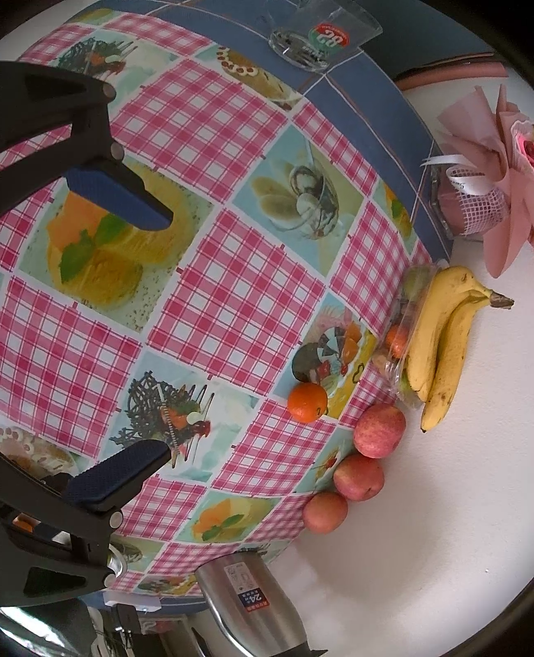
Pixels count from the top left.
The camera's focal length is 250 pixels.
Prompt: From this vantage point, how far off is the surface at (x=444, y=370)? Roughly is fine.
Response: Its depth is about 0.23 m.

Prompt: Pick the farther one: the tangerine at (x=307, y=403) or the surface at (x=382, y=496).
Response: Probably the surface at (x=382, y=496).

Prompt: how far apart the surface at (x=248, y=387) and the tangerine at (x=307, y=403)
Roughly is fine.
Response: Roughly 0.06 m.

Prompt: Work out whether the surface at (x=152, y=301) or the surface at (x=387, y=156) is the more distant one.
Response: The surface at (x=387, y=156) lies farther out.

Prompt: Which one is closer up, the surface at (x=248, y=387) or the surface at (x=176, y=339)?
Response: The surface at (x=176, y=339) is closer.

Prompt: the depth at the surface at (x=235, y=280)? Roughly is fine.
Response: Close to 0.19 m.

